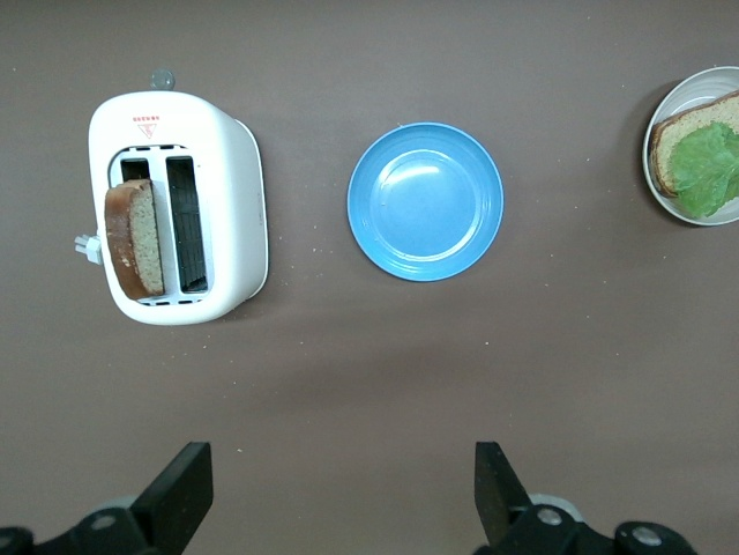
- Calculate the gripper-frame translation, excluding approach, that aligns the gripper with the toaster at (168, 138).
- Left 7.1in and up 6.8in
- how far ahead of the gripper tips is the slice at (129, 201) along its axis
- About 8.5in
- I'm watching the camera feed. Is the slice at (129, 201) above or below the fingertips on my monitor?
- Above
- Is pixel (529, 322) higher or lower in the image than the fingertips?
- Higher
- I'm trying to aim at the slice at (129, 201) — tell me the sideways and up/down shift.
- Left 7.6in and up 4.4in
